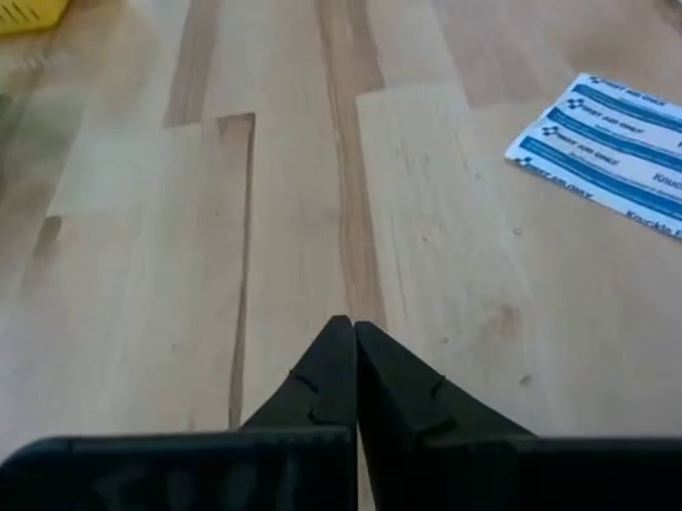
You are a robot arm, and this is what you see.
Depth of the table at pixel 299,270 from the viewer? (in mm)

around 152 mm

Is point 648,287 in excess of 200 mm from the lens? Answer yes or no.

no

Compute the depth of point 411,378 in camera coordinates. (in mm)

around 76 mm

At what distance from the camera does point 367,132 appear? (in mm)

around 183 mm

